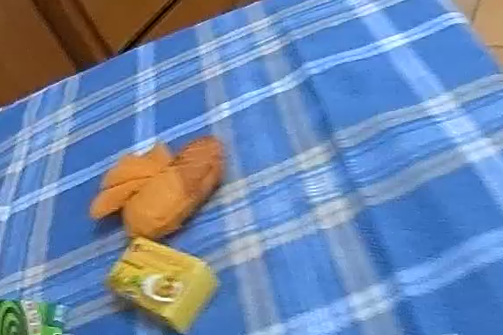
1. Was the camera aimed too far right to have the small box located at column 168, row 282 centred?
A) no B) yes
B
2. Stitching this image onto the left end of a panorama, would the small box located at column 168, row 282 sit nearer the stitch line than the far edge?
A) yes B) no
B
